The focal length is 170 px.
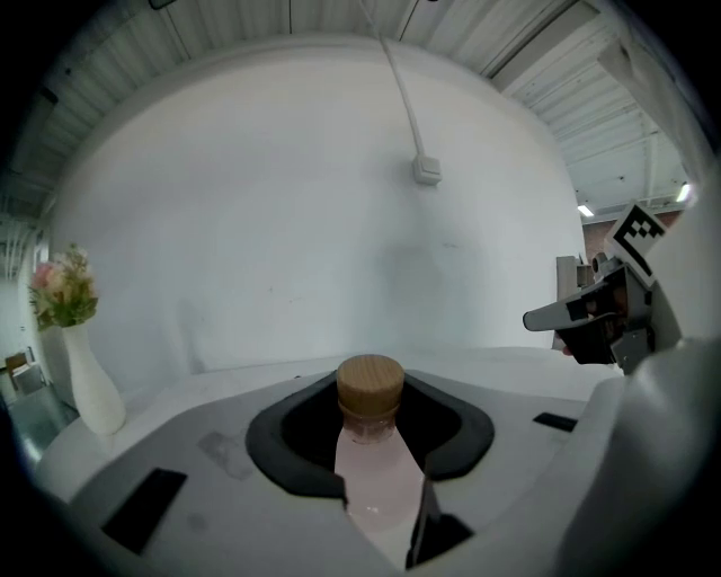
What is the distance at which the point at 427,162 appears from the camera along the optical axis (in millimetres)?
460

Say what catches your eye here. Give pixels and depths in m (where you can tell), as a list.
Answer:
- small container (377,479)
- tan cap (371,385)
- wall (282,227): 0.429 m

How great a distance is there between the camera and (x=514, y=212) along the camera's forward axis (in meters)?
0.601

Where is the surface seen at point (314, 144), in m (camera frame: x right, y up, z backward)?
(-0.152, 0.447, -0.427)

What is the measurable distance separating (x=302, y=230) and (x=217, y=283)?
11.45 inches

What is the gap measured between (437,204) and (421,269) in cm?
23.7

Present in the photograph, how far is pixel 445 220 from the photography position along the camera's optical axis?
52.5 cm

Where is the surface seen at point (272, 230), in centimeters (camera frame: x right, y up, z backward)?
(-25.2, 15.9, -42.4)

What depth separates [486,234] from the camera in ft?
1.852

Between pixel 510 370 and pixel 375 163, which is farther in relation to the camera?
pixel 375 163

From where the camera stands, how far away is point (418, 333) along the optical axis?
1.712 ft

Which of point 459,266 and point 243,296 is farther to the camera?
point 459,266

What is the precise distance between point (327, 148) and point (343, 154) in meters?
0.055

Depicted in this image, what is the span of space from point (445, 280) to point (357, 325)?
323 mm

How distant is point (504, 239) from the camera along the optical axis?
58.8 centimetres

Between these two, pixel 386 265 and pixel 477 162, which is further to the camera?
pixel 477 162

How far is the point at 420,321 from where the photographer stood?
0.522 meters

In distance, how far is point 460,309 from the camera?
0.551 meters
